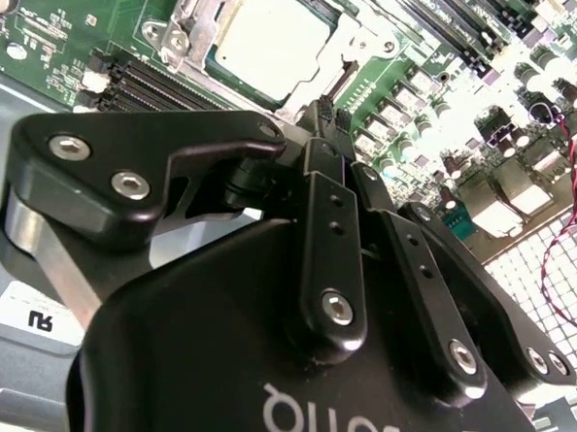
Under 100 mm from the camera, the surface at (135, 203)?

yes

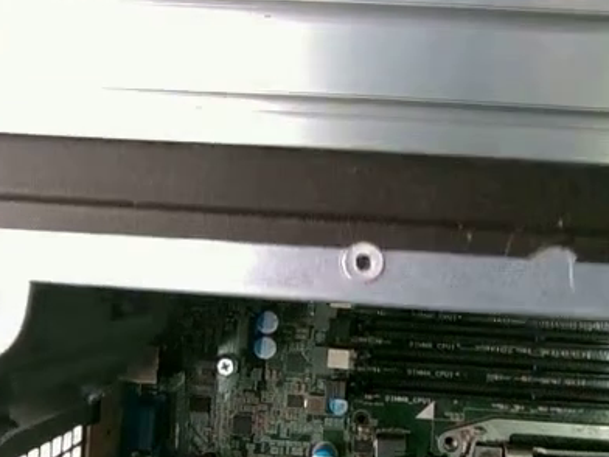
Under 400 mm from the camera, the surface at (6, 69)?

yes

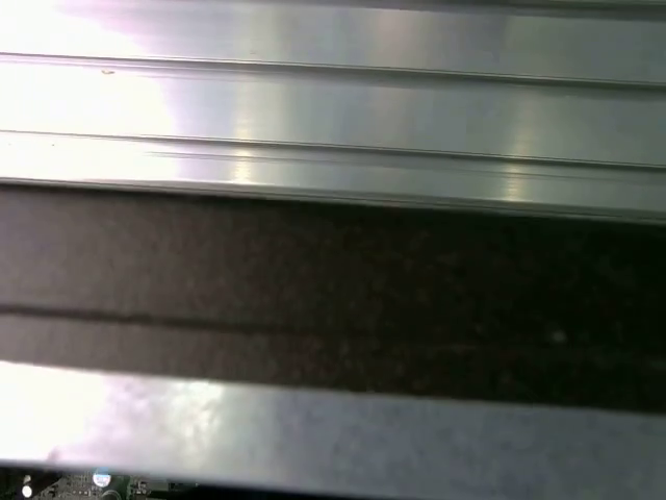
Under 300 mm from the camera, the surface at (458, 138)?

yes

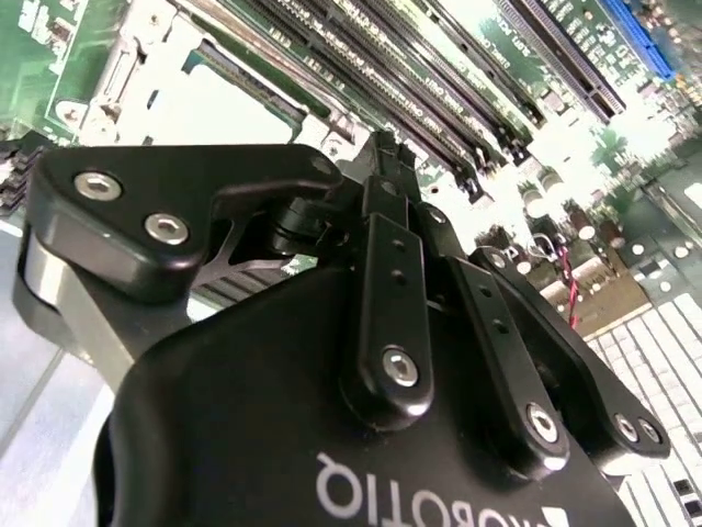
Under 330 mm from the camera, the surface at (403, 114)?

yes

